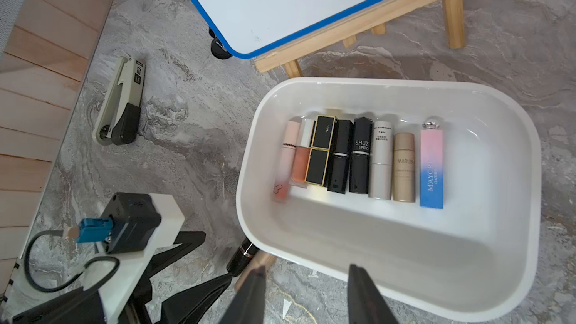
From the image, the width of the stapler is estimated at sixty-three millimetres.
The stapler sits four hundred thirty-one millimetres from the camera.
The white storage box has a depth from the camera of two hundred thirty millimetres.
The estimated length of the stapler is one hundred forty-seven millimetres.
